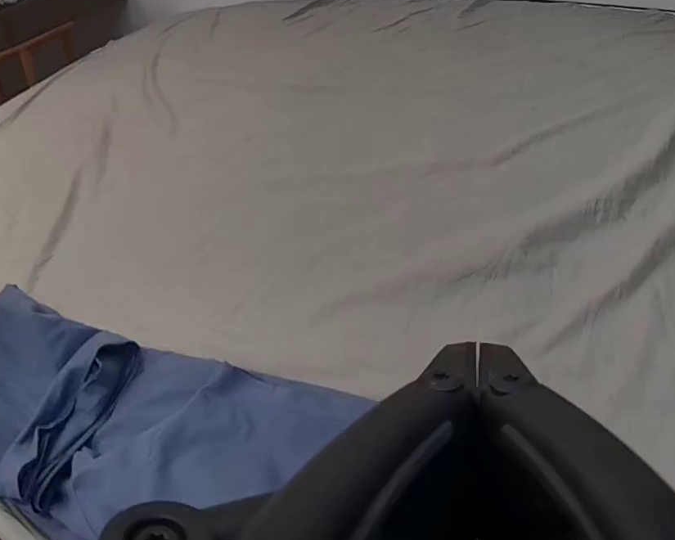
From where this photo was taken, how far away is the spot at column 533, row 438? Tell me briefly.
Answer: The camera is 7.5 cm from the spot at column 533, row 438.
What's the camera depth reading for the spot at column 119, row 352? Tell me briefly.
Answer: The depth is 35.7 cm.
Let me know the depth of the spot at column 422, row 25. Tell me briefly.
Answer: Maybe 95.1 cm.
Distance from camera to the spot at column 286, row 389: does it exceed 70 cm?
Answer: No
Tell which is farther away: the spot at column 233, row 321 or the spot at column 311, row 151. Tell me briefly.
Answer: That would be the spot at column 311, row 151.
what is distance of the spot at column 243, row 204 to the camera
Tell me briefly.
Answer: Its depth is about 49.3 cm.
